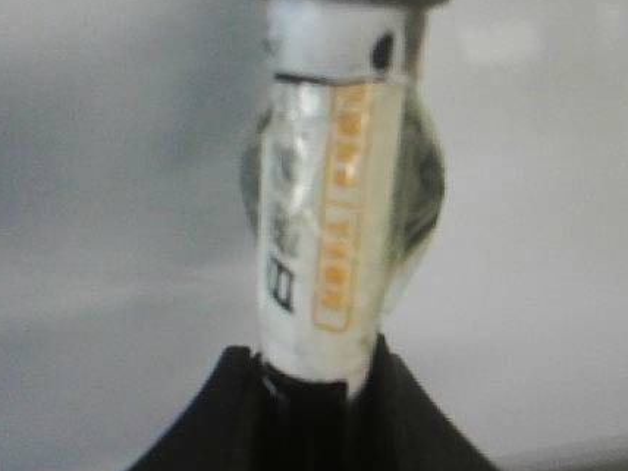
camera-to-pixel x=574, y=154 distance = 16.7 cm
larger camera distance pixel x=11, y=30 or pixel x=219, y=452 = Pixel x=11, y=30
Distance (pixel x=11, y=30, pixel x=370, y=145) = 9.3 cm
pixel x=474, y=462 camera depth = 8.7 cm
